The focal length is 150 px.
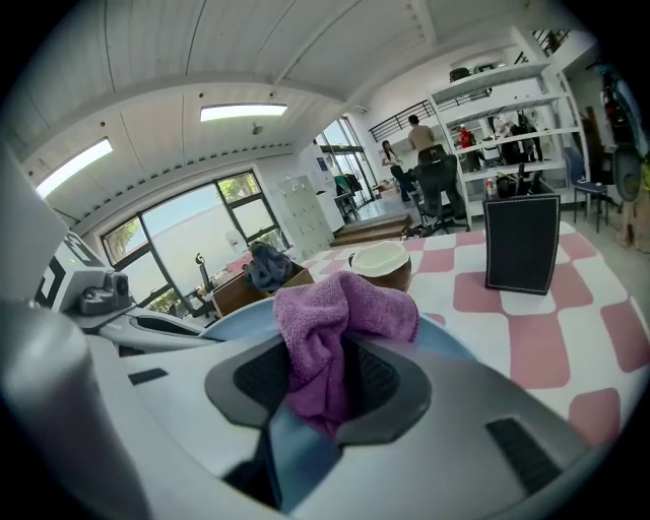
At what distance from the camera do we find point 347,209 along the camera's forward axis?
4.50m

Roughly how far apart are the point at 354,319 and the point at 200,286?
3.15 meters

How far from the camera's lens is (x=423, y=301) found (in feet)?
0.63

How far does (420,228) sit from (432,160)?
105.8cm

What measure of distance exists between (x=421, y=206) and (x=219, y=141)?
354.3 centimetres

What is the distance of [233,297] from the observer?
32.0cm

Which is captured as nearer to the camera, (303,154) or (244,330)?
(244,330)

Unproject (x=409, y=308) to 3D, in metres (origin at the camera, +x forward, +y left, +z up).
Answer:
(0.102, -0.065, -0.038)

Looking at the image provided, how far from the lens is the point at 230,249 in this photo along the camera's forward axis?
281.0 cm

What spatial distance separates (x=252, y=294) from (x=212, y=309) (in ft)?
7.86

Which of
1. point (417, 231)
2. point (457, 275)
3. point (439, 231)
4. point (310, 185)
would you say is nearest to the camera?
point (457, 275)

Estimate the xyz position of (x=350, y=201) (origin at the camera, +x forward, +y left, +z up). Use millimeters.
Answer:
(4511, -878, 1676)

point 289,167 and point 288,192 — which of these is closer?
point 288,192

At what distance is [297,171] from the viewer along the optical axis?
3650 millimetres

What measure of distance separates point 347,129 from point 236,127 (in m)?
4.45

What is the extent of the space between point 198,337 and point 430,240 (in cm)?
45.0

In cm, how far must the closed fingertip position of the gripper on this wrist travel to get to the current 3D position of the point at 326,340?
1.6

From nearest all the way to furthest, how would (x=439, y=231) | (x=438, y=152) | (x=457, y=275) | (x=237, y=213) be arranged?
(x=457, y=275)
(x=438, y=152)
(x=439, y=231)
(x=237, y=213)

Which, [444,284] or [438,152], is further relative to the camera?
[438,152]

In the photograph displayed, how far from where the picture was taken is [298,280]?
1.026 ft

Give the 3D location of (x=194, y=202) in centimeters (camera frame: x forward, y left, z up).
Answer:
(246.4, 254.3, 107.4)

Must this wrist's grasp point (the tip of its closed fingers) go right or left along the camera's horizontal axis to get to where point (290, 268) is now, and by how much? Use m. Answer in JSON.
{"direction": "left", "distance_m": 0.059}

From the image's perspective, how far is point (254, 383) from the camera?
0.06 meters

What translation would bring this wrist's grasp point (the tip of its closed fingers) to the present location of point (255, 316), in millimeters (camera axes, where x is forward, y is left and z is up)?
(18, 52, 0)

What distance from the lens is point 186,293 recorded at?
7.368ft

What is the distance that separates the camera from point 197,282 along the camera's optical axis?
2382mm

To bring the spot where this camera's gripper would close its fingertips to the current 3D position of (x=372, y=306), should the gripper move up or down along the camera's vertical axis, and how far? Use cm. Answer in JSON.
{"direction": "up", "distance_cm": 1.9}
